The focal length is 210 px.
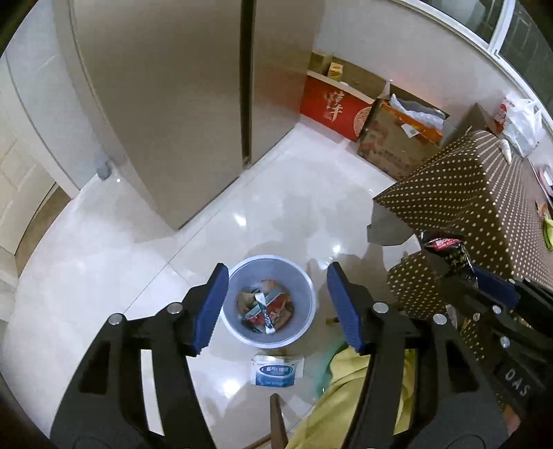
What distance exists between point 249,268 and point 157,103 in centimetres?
50.9

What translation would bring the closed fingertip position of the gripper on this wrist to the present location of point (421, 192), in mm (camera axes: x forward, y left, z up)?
(177, -247, 72)

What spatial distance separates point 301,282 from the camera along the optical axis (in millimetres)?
567

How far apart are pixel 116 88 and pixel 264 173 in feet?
2.568

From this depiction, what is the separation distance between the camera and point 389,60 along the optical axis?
858mm

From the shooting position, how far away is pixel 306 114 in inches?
50.31

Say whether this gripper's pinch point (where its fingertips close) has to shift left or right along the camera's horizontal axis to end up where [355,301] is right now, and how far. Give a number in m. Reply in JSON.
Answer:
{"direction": "right", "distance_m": 0.035}

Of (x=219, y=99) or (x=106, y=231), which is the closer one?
(x=219, y=99)

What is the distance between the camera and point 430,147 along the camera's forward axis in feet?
2.695

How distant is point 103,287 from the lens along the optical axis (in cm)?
66.2

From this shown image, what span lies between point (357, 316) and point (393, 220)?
510 millimetres

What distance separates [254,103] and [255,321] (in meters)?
0.773

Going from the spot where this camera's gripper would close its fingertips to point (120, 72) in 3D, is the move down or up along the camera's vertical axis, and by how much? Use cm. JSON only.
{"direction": "up", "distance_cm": 31.6}

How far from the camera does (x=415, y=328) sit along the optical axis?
6.4cm

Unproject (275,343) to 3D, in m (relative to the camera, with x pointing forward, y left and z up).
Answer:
(0.448, 0.005, -0.310)

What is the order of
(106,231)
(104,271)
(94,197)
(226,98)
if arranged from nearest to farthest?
(226,98), (104,271), (106,231), (94,197)

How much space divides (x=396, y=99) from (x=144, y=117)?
1.058 metres

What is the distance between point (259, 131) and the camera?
34.55 inches

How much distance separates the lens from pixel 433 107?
2.497ft

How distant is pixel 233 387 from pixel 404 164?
129.0 cm

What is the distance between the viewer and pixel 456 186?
0.235 m

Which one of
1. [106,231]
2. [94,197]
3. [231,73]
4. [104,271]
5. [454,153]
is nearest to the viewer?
[454,153]

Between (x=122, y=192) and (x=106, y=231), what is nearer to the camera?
(x=106, y=231)

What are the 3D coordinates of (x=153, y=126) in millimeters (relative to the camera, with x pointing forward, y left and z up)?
(434, 308, 217)

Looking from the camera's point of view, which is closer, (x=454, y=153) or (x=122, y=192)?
(x=454, y=153)

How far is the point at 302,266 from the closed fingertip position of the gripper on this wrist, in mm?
708

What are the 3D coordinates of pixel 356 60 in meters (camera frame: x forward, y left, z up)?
(0.984, -0.475, 0.931)
